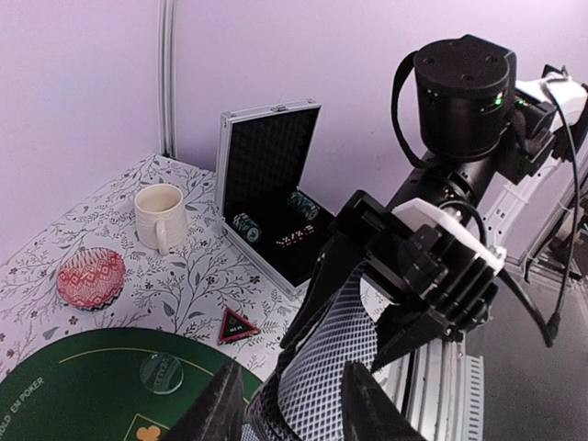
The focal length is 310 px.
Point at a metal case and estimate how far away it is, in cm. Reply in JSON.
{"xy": [266, 140], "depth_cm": 55.0}
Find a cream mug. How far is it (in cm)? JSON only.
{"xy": [156, 220], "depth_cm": 49.4}
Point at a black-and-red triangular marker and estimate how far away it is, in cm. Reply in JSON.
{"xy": [235, 328], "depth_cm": 43.6}
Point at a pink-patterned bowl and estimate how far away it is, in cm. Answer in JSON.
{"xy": [90, 279], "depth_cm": 44.0}
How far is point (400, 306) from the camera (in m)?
0.193
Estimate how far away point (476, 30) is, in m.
0.453
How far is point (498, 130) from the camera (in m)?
0.158
